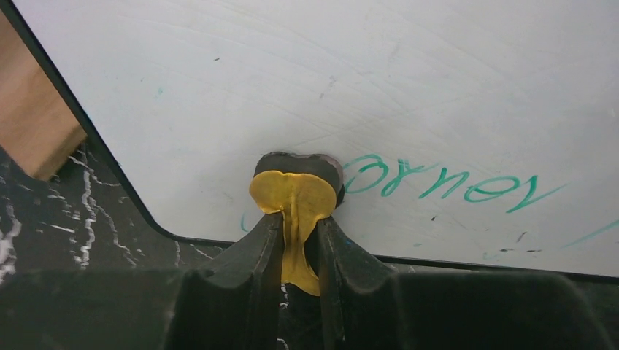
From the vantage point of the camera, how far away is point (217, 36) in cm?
10.7

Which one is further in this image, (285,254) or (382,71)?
(285,254)

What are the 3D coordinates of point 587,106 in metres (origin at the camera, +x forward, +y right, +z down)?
(0.100, 0.091, -0.023)

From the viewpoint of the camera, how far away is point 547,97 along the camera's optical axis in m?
0.102

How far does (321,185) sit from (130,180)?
0.354 feet

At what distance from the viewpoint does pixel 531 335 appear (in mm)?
29

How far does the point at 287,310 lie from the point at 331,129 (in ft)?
0.372

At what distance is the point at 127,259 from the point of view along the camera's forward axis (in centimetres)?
20.6

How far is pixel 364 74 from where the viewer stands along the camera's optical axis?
11.0 cm

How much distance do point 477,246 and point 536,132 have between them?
67 mm

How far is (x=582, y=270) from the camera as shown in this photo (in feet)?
0.489

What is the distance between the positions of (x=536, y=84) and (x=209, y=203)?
0.486 feet

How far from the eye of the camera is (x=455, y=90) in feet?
0.352

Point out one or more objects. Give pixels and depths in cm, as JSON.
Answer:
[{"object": "yellow eraser", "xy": [295, 197], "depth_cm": 12.5}]

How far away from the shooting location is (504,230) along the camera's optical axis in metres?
0.145

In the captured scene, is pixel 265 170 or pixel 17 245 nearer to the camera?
pixel 265 170

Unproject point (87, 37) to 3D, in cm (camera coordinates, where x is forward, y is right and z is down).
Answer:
(11.4, -8.0, -5.2)

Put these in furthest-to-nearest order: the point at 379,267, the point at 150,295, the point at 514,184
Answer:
the point at 514,184 > the point at 379,267 > the point at 150,295
